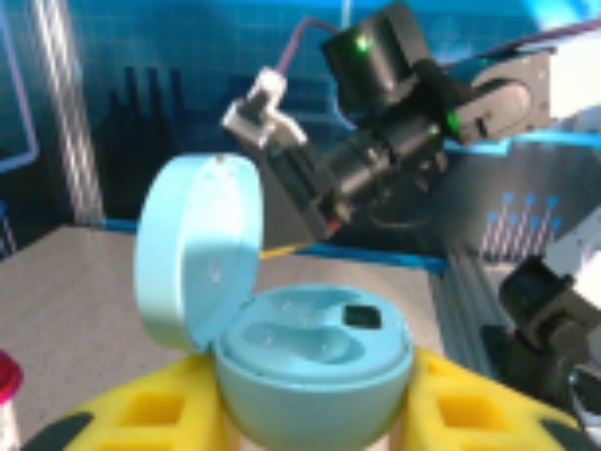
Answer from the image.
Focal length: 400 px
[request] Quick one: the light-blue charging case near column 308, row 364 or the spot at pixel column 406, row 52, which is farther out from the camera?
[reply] spot at pixel column 406, row 52
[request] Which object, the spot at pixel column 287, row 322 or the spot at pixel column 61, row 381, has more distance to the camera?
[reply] spot at pixel column 61, row 381
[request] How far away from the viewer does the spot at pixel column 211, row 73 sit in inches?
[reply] 27.0
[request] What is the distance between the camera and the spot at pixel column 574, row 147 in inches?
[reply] 24.7
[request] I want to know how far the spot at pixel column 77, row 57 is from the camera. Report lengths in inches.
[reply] 28.1
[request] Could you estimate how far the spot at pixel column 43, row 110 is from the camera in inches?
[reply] 27.8
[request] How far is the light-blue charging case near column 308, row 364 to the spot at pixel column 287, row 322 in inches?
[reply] 0.7
